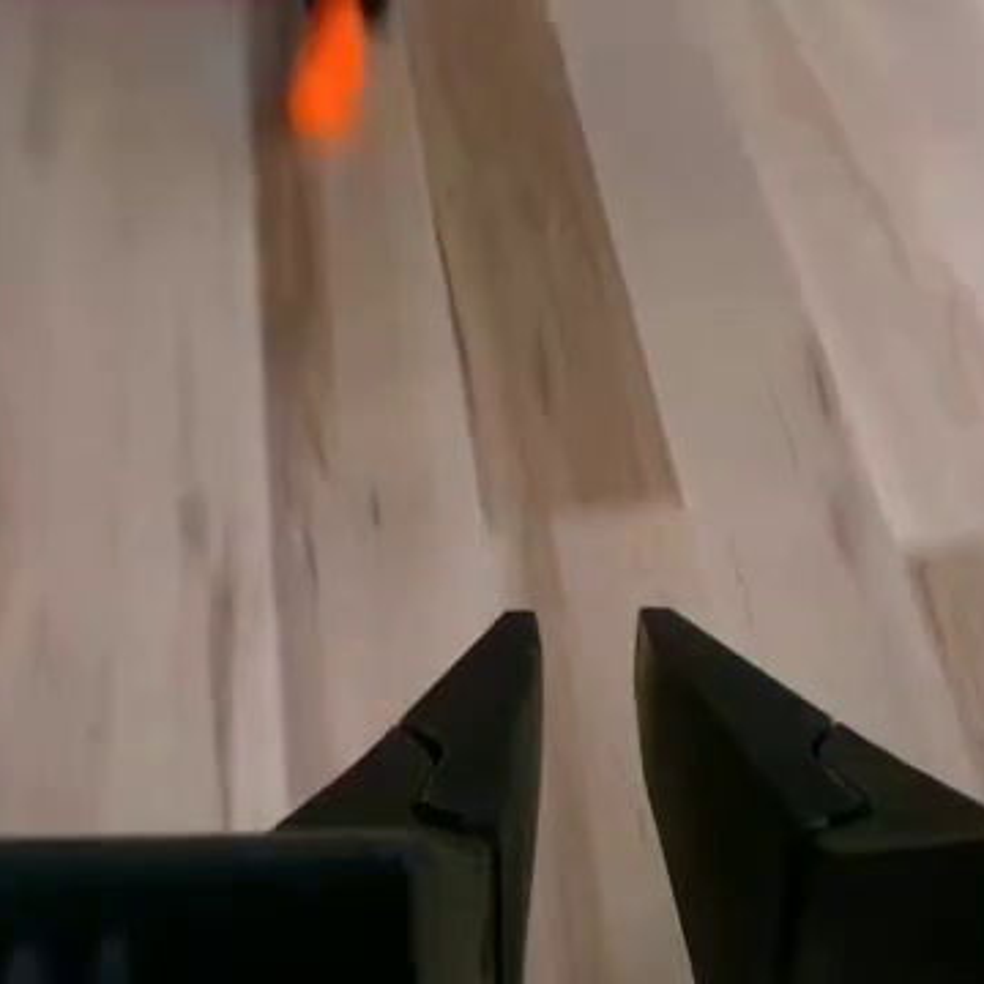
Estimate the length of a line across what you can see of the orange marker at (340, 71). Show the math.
True span ≈ 1.8 cm
Edge pixels: (297, 69), (365, 73)
Span in the image = √((365 - 297)² + (73 - 69)²) = 68 px
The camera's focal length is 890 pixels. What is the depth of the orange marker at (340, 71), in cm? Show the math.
Distance = focal length × true span / span in the image = 890 × 1.8 / 68 = 23.6 cm
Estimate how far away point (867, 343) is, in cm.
21.5
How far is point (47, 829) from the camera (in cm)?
15.8
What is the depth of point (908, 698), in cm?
17.8
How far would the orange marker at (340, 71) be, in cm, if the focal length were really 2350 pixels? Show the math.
Distance = focal length × true span / span in the image = 2350 × 1.8 / 68 = 62.2 cm
